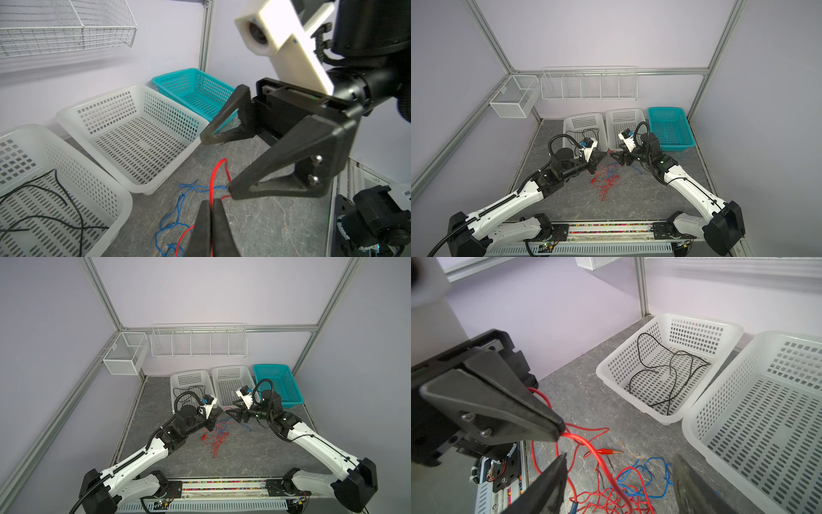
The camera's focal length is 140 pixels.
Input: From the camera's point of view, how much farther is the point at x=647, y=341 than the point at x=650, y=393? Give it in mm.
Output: 79mm
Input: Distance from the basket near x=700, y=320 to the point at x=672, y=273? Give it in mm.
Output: 257mm
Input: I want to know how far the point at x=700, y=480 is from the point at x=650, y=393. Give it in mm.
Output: 371mm
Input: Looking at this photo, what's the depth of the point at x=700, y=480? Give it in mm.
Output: 71mm
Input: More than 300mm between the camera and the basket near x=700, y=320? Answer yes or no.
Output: Yes
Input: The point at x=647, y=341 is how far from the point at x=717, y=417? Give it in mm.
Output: 306mm
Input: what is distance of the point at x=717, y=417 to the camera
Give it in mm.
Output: 329mm
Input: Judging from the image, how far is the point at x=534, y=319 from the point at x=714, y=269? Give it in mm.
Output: 643mm
